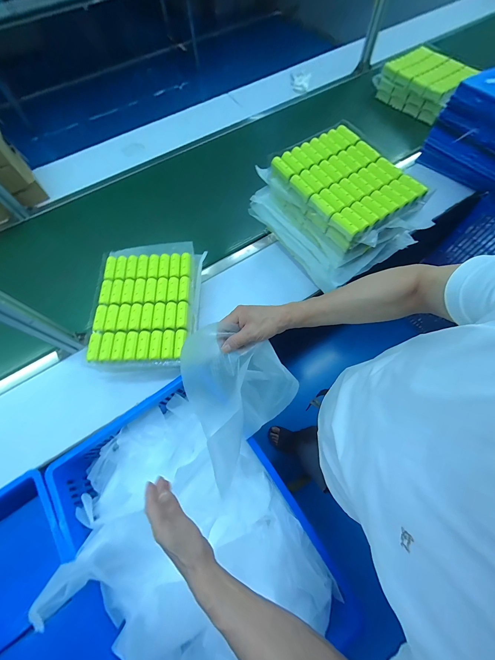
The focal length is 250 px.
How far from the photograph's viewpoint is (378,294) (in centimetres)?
39.2

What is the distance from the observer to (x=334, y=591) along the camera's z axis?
1.865 feet

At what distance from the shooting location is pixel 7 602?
69.8 cm

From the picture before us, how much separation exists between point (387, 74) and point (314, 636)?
1.85 meters

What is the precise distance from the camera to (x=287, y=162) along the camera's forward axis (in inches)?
26.46

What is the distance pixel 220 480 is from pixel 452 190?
4.591 ft

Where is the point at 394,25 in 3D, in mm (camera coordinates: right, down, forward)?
(829, -1713, 1406)

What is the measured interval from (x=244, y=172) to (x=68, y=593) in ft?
5.28

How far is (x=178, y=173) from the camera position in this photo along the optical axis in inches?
47.70

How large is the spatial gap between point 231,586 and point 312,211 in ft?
2.47

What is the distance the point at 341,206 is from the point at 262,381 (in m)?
0.47

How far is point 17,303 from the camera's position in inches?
22.46

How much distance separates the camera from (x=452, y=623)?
0.18 meters

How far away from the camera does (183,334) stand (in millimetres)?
656

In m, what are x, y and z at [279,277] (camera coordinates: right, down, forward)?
(0.115, -0.187, 0.891)

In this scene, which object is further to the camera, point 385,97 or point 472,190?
point 385,97

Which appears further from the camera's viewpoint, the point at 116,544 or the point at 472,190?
the point at 472,190

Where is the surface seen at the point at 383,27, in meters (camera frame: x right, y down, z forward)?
(0.761, -1.689, 1.394)

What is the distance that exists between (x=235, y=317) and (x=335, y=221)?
0.38 m

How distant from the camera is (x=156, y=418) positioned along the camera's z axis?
742mm

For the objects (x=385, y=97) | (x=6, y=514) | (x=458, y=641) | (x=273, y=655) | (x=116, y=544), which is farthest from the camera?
(x=385, y=97)

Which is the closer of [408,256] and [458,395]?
[458,395]

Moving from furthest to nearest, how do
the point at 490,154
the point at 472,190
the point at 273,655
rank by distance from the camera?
1. the point at 472,190
2. the point at 490,154
3. the point at 273,655
